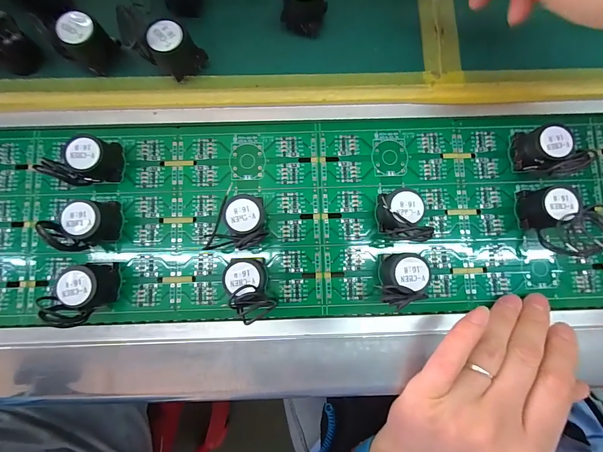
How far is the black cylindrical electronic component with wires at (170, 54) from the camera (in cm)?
19.8
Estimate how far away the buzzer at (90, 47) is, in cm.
20.0
